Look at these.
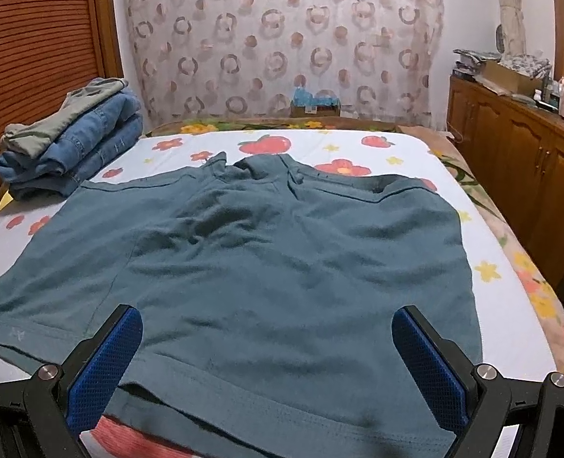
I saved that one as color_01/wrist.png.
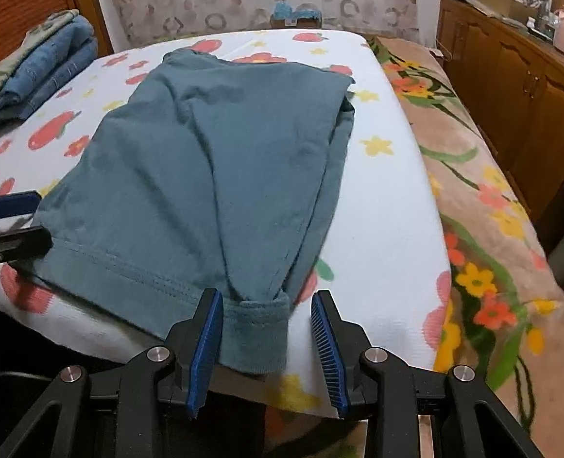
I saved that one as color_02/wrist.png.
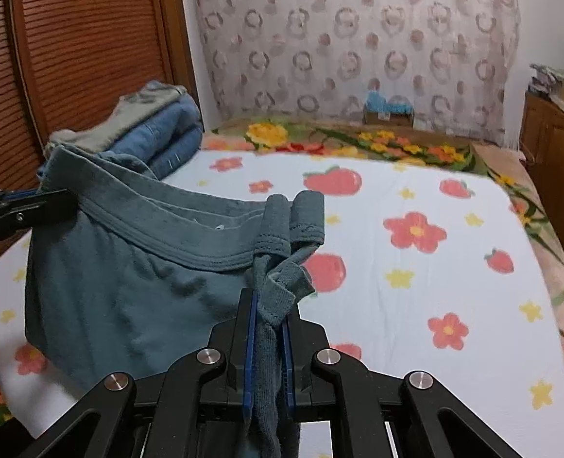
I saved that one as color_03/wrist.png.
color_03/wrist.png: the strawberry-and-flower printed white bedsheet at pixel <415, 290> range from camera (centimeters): 21.5
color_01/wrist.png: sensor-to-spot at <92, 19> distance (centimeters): 88.7
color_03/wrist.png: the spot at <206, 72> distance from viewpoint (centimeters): 199.5
